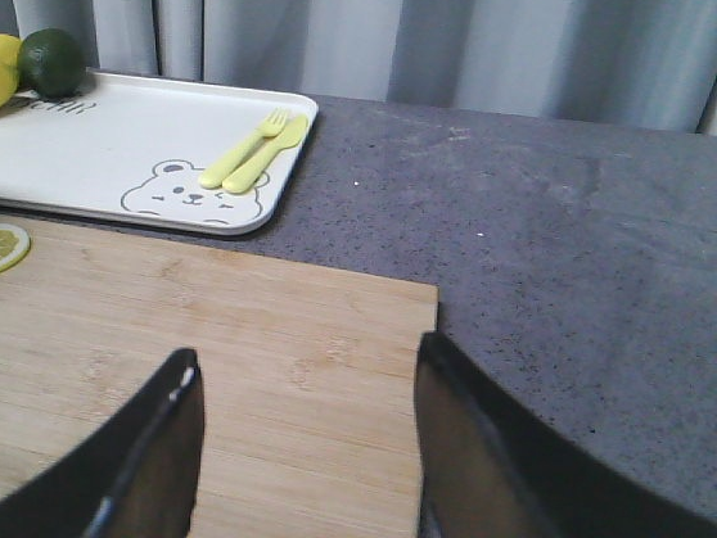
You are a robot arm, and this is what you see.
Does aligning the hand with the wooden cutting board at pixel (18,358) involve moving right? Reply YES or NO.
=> NO
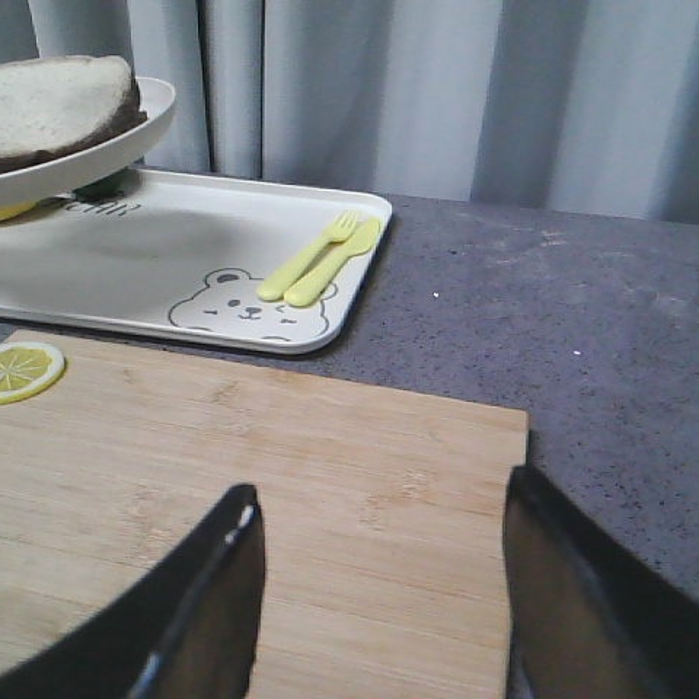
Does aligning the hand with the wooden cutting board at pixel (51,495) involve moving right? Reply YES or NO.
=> NO
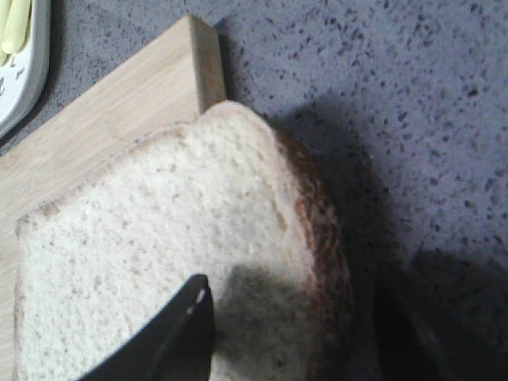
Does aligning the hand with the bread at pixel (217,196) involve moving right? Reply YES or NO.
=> NO
